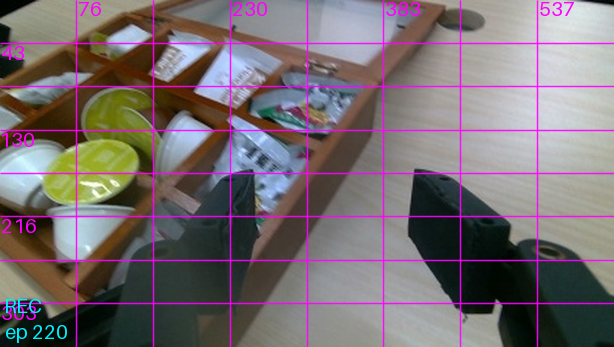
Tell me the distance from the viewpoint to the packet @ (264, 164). 18.6 centimeters.
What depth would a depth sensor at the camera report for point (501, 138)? 23.5 centimeters.
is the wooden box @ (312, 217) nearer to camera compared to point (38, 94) Yes.
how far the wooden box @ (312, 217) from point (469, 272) 12.6 centimeters.
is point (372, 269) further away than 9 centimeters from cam Yes.
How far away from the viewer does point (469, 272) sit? 7.0 centimeters.
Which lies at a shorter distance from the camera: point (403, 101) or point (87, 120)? Point (87, 120).
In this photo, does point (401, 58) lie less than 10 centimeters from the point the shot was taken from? No.
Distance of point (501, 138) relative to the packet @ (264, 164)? 18.0 centimeters.
